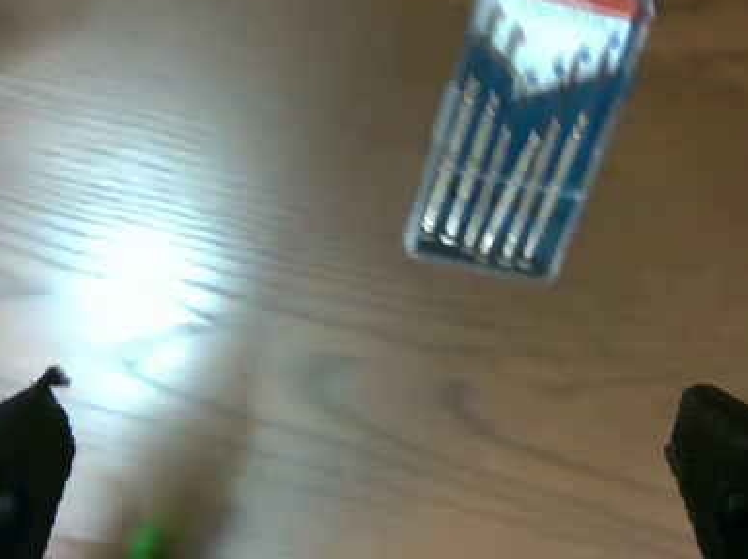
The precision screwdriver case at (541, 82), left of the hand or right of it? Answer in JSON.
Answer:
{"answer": "right"}
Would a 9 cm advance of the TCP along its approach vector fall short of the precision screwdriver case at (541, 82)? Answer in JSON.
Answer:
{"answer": true}
